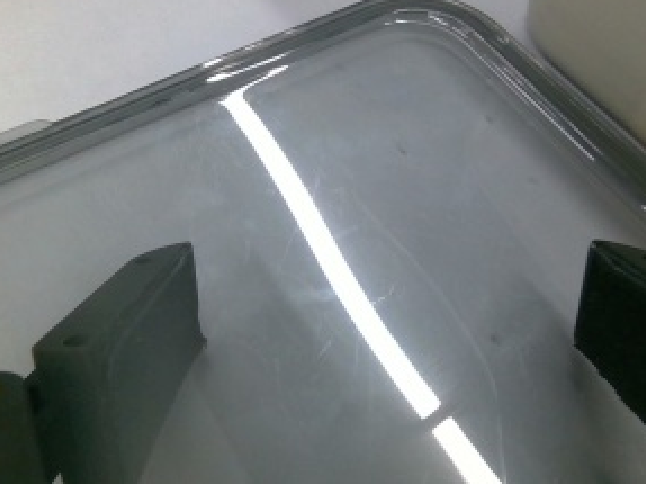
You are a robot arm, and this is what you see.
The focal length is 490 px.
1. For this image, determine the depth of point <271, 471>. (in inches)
3.6 inches
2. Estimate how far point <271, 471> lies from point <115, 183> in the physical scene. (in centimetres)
7.9 centimetres
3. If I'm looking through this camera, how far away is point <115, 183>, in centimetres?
12.5 centimetres
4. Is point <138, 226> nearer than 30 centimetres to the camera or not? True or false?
True
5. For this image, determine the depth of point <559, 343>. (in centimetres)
10.3 centimetres
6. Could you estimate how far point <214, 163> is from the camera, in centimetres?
12.8 centimetres
